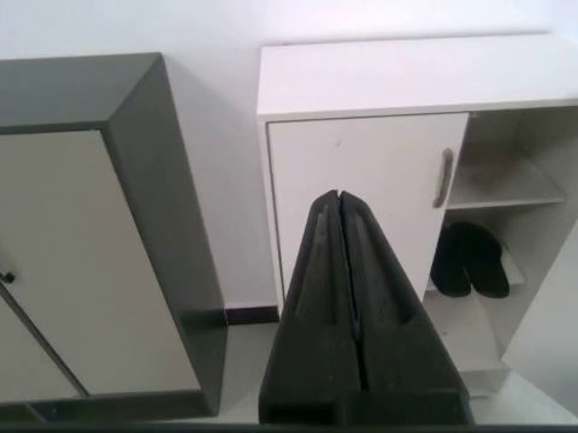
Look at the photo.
How far is the point at x=366, y=104 to the open white cabinet at pixel x=405, y=75 (centimetres)? Round it. Answer: Approximately 10 centimetres
What depth does the camera see the point at x=400, y=104 at (centimetres)? Round it. Answer: Approximately 43 centimetres
Assess if the point at x=28, y=236 is at a larger distance from the camera than the point at x=211, y=261. Answer: No
Which is the far one, the point at x=432, y=60 or the point at x=311, y=135? Answer: The point at x=432, y=60
The point at x=432, y=60 to the point at x=28, y=236, how far (centimetres)? Round it. Answer: Approximately 58 centimetres
Which object has the greater depth, the point at x=366, y=104 or the point at x=487, y=57? Answer: The point at x=487, y=57
What distance separates the open white cabinet at pixel x=405, y=75 from the camera (centimetres)? Round it. Answer: Approximately 50 centimetres
Find the real distance, not the image one, between the point at x=311, y=135 and the point at x=487, y=57. Give it in centimetres. Round it. Answer: Approximately 30 centimetres
